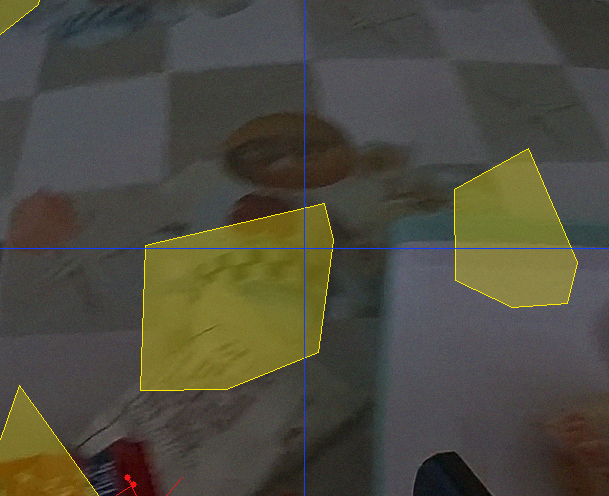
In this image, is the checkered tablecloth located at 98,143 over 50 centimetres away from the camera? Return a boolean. false
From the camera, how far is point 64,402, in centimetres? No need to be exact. 17 centimetres
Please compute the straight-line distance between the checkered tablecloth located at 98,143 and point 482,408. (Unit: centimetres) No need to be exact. 18 centimetres
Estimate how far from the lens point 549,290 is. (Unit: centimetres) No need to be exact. 19 centimetres
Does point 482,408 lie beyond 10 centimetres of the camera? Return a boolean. true
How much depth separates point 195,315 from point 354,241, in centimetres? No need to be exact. 3 centimetres
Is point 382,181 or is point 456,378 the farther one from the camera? point 382,181
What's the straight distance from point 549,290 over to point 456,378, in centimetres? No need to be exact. 5 centimetres
